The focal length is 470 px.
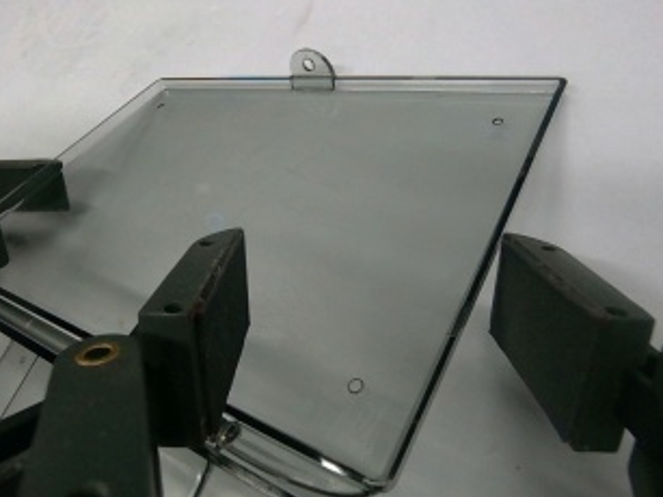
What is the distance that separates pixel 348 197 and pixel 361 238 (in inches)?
0.66

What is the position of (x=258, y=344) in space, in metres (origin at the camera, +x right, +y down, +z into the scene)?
(-0.022, 0.029, 0.141)

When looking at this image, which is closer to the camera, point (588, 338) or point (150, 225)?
point (588, 338)

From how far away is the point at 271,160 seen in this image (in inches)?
6.92

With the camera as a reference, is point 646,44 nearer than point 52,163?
Yes

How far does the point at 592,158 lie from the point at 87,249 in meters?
0.190

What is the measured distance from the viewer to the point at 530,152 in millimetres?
132

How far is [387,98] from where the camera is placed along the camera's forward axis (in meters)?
0.165

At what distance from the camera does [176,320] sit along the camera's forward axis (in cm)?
6.3

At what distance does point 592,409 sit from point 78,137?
26.2 cm

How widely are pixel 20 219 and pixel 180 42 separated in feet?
0.400

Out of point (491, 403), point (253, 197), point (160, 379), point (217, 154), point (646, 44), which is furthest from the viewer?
point (217, 154)

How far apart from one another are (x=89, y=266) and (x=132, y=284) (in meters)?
0.030

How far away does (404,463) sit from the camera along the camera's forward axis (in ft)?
0.360

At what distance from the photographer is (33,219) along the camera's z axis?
9.00 inches

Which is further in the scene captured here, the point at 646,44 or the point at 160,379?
the point at 646,44

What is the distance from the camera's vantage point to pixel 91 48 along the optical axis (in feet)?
0.959

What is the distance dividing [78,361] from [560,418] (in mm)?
72

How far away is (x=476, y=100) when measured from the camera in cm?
14.9

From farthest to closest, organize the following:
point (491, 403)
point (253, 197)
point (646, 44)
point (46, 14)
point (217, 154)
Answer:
point (46, 14), point (217, 154), point (253, 197), point (646, 44), point (491, 403)

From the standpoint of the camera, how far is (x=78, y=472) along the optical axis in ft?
0.146

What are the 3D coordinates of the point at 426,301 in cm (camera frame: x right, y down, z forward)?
(2.5, 1.4, 12.5)

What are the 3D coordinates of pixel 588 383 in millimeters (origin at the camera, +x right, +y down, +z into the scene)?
(37, 19, 67)
